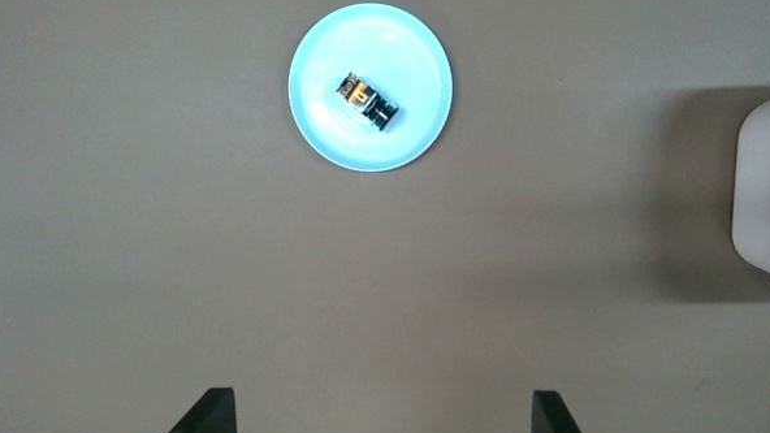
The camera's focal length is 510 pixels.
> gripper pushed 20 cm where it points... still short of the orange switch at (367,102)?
yes
